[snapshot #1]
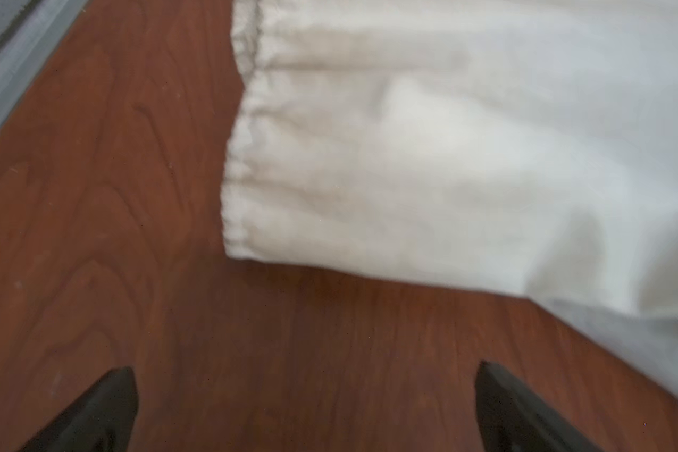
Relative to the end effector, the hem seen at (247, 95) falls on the left.
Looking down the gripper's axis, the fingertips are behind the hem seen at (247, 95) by 9.3 cm.
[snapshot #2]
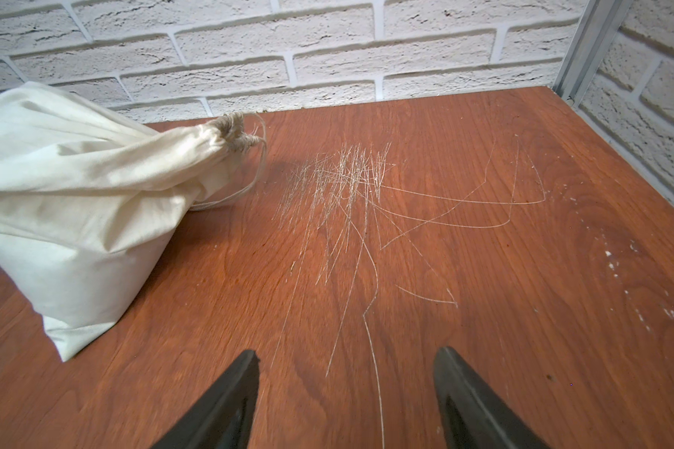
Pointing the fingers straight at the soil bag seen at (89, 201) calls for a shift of 15.4 cm to the left and 3.0 cm up.
